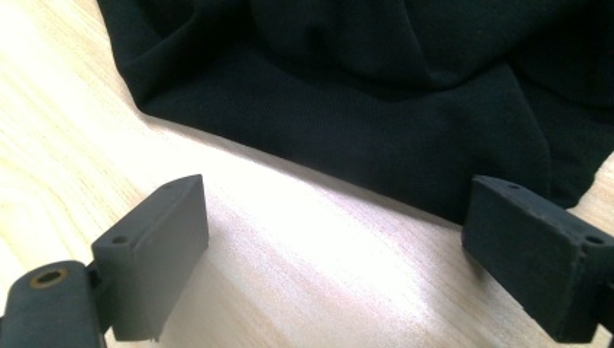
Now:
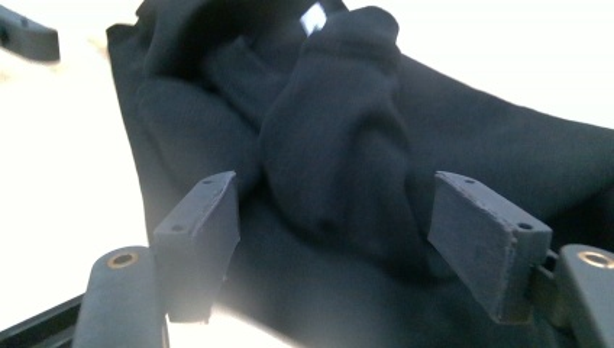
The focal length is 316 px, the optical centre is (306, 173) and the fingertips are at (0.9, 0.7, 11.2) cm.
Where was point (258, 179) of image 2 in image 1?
[240, 7]
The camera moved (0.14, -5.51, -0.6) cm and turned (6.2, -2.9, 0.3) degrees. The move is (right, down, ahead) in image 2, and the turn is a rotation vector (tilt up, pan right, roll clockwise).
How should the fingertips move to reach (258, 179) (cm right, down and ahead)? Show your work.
Match in image 1: (240, 7)
Lens distortion: small
With the camera's turn undone = (240, 7) rotated by (-6.2, 2.9, -0.3) degrees = (259, 50)
Shift in y = 50 - 179 = -129 px
Pixels from centre = 50 - 173 = -123 px
Depth = (focal length * move down - pixels from centre * move ahead) / shift = (316 * (-5.51) - (-123) * (-0.6)) / (-129) = (-1741.16 - 73.8) / (-129) = -1814.96 / (-129) = 14.1 cm
Right of the camera = (x - centre x) * depth / focal length = (258 - 306) * 14.1 / 316 = -2.1 cm
Down from the camera = (y - centre y) * depth / focal length = (179 - 173) * 14.1 / 316 = 0.3 cm
From the fingertips = (right, down, depth) - fingertips = (-2.1, 0.3, 14.1) - (0.9, 0.7, 11.2) = (-3.0, -0.4, 2.9) cm
Between the fingers? no
